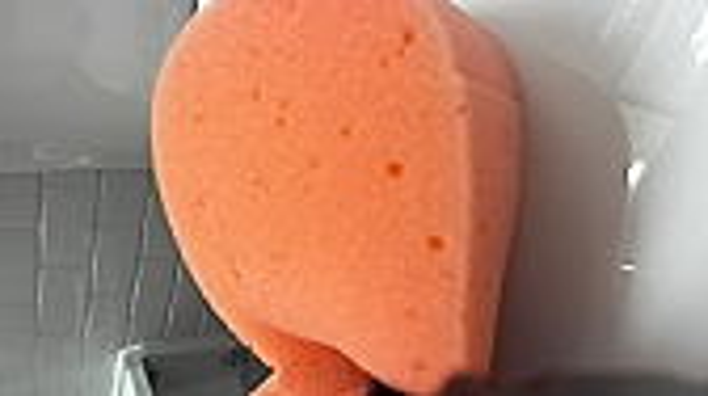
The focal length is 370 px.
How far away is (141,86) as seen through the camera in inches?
17.23

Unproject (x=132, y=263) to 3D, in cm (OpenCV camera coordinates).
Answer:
(-41.1, 12.1, 71.3)

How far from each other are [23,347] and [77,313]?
0.331ft

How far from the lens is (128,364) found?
77.1cm

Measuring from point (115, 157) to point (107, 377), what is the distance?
588mm

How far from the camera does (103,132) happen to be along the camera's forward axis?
446 mm

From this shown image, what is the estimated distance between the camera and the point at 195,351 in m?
0.865

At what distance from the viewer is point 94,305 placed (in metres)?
0.708

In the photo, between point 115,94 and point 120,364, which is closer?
point 115,94

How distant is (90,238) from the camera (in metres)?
0.650

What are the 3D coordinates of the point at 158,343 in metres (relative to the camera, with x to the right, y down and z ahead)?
(-0.419, 0.320, 0.825)

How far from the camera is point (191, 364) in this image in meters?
0.873

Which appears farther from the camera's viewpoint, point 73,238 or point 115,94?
point 73,238

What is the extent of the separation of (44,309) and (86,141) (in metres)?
0.415

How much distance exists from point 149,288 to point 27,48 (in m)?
0.517

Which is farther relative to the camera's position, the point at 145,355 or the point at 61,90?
the point at 145,355

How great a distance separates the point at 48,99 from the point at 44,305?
1.470 feet

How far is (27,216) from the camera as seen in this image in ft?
1.910

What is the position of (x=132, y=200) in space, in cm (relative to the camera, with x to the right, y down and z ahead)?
(-38.1, -0.2, 66.1)

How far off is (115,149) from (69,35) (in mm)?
135

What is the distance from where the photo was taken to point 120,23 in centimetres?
40.3
